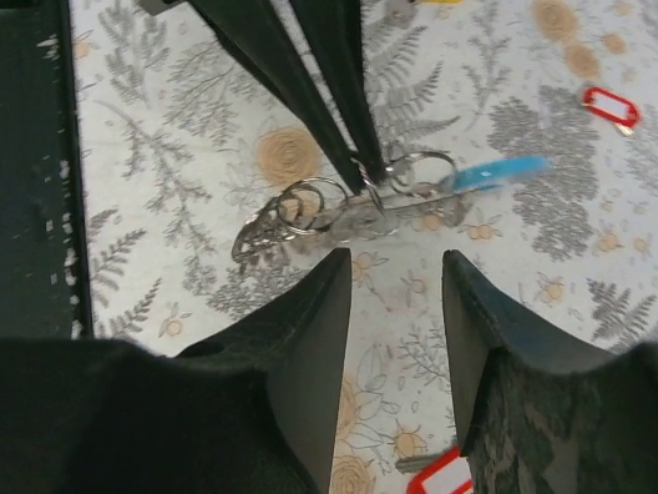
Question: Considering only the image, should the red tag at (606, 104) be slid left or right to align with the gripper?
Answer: left

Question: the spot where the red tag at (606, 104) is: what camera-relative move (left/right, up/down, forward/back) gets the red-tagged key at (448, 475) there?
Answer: right 13.0 cm, up 22.8 cm and forward 9.5 cm

